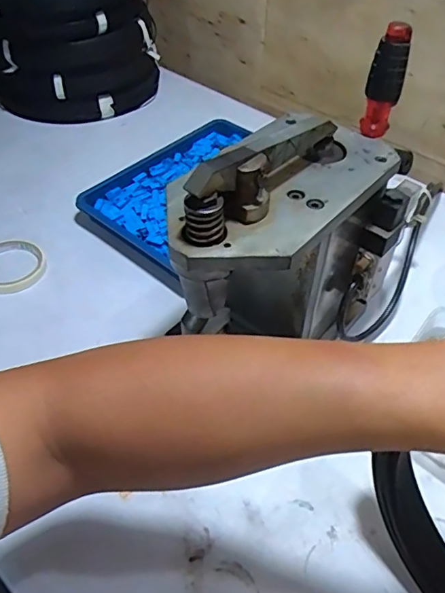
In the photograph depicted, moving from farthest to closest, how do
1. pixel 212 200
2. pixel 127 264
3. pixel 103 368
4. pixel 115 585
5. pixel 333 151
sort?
1. pixel 127 264
2. pixel 333 151
3. pixel 115 585
4. pixel 212 200
5. pixel 103 368

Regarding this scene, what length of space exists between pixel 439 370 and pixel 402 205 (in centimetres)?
27.5

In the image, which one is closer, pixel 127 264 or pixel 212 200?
pixel 212 200

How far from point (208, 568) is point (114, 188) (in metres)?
0.509

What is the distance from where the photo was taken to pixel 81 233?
73.1 centimetres

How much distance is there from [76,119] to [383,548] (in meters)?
0.800

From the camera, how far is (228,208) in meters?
0.393

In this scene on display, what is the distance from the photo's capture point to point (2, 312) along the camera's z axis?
2.119 feet

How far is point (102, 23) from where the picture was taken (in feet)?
2.553

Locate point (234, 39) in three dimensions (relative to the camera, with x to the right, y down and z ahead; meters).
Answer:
(0.026, -0.563, 1.072)

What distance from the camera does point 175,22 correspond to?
3.680 feet

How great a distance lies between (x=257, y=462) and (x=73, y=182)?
23.82 inches

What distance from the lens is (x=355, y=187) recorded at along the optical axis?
1.435 ft

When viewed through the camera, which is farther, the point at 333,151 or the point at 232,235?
the point at 333,151

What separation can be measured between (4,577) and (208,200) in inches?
13.49

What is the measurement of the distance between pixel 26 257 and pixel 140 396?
1.534ft

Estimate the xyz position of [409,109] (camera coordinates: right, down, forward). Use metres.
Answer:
(0.329, -0.330, 0.865)

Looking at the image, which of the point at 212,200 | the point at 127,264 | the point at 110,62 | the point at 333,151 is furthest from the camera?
the point at 110,62

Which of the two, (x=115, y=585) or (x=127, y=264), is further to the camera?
(x=127, y=264)

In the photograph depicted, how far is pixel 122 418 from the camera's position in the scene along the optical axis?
10.88 inches

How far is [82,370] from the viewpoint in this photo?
0.299 m

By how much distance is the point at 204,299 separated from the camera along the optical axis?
42.5cm

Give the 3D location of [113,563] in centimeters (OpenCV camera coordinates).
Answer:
(-9.0, 22.0, 44.3)
